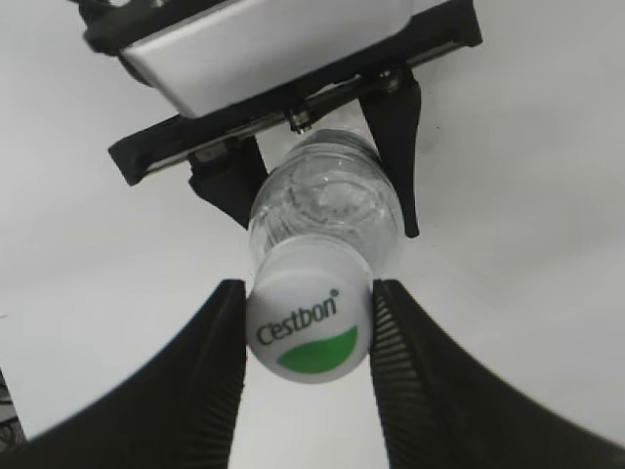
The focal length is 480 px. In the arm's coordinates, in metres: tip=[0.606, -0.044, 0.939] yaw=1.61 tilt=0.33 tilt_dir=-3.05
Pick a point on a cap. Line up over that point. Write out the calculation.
Cap: pixel (310, 325)
Where the gripper would land: (310, 317)
Offset right in the picture ≈ -0.001 m
Offset up in the picture ≈ 0.004 m
Picture right, in the arm's axes = (cos(yaw), sin(yaw)) = (cos(1.61), sin(1.61)) = (-0.039, 0.999)
Picture up, in the arm's axes = (-sin(yaw), cos(yaw)) = (-0.999, -0.039)
Move = offset right × picture right + offset up × picture up = -0.001 × (-0.039, 0.999) + 0.004 × (-0.999, -0.039) = (-0.004, -0.001) m
Target = tip + move = (0.606, -0.044) + (-0.004, -0.001) = (0.602, -0.045) m
Distance to move = √((-0.004)² + (-0.001)²) = 0.004 m
Already lined up (within 0.02 m)? 0.004 < 0.02, so yes
